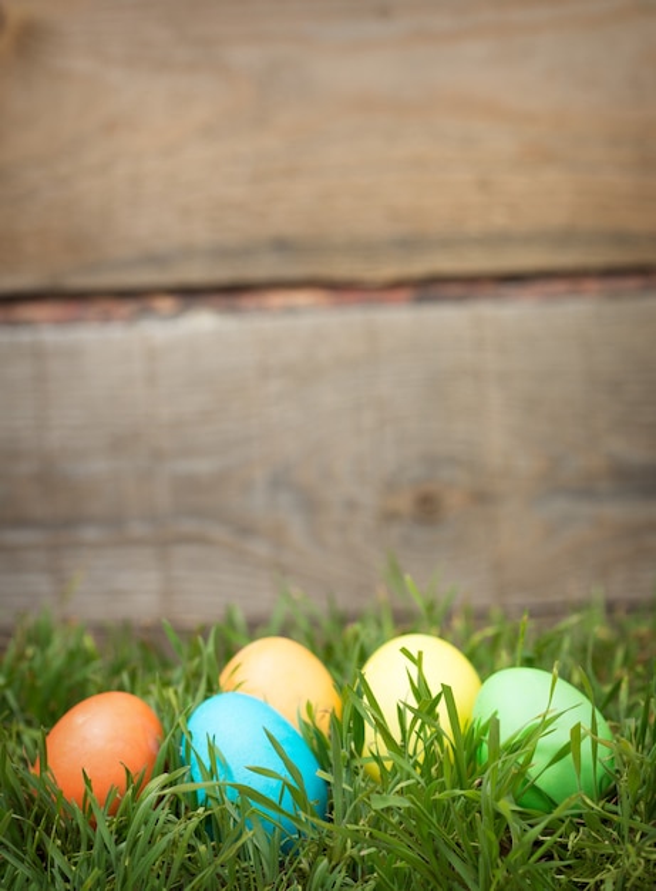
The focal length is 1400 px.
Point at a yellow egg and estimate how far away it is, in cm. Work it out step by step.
Pixel: (401, 679)
Edge pixels: (364, 750), (454, 646)
Span in pixels = sqrt((454 - 364)^2 + (750 - 646)^2) = 138 px
True span ≈ 4.9 cm
Depth = focal length * true span / span in pixels = 1400 * 4.9 / 138 = 49.7 cm
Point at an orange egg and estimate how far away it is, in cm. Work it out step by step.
Pixel: (103, 746)
Edge pixels: (56, 780), (152, 710)
Span in pixels = sqrt((152 - 56)^2 + (780 - 710)^2) = 119 px
True span ≈ 4.1 cm
Depth = focal length * true span / span in pixels = 1400 * 4.1 / 119 = 48.2 cm
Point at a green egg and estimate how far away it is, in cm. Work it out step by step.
Pixel: (558, 725)
Edge pixels: (500, 672), (598, 797)
Span in pixels = sqrt((598 - 500)^2 + (797 - 672)^2) = 159 px
True span ≈ 5.4 cm
Depth = focal length * true span / span in pixels = 1400 * 5.4 / 159 = 47.5 cm
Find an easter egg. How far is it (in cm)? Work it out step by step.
Pixel: (252, 757)
Edge pixels: (194, 710), (323, 816)
Span in pixels = sqrt((323 - 194)^2 + (816 - 710)^2) = 167 px
True span ≈ 5.6 cm
Depth = focal length * true span / span in pixels = 1400 * 5.6 / 167 = 46.9 cm
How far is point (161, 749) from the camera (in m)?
0.476
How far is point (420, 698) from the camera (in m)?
0.468
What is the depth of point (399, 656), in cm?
50.1
